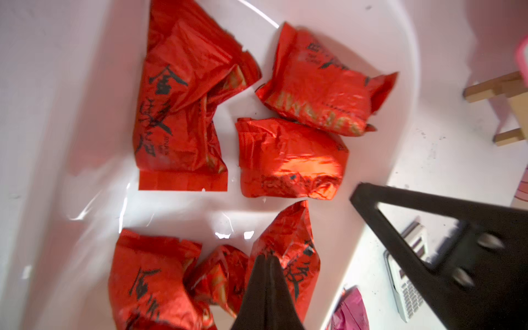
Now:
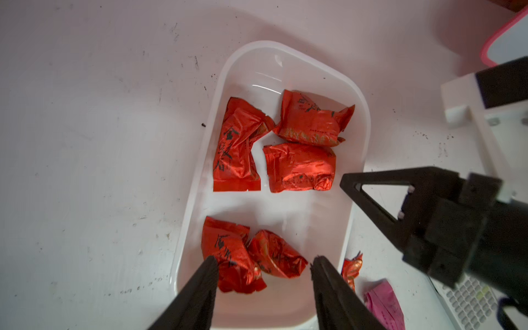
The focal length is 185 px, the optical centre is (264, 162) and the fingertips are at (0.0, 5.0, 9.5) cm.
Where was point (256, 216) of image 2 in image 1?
[215, 226]
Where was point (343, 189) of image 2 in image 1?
[355, 206]
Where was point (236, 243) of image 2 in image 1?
[171, 287]
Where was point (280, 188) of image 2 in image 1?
[258, 191]
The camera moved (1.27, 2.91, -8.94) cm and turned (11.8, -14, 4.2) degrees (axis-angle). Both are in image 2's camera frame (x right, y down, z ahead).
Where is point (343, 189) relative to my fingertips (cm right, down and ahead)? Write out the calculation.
Same point in image 1: (355, 206)
Lens distortion: small
Corrected for the turn = (355, 206) rotated by (-11.8, 14, -4.2) degrees = (437, 251)
Disparity in x = 437 - 343 = 94 px
Pixels from centre = 437 - 264 = 173 px
Depth = (focal length * move right - pixels from centre * move ahead) / disparity = (185 * 1.27 - 173 * (-8.94)) / 94 = (234.95 - (-1546.62)) / 94 = 1781.57 / 94 = 19.0 cm
Right of the camera ≈ 8.1 cm
Down from the camera ≈ 2.6 cm
From the fingertips = (right, down, depth) - fingertips = (8.1, 2.6, 19.0) - (0.0, 5.0, 9.5) = (8.1, -2.4, 9.5) cm
Between the fingers? no
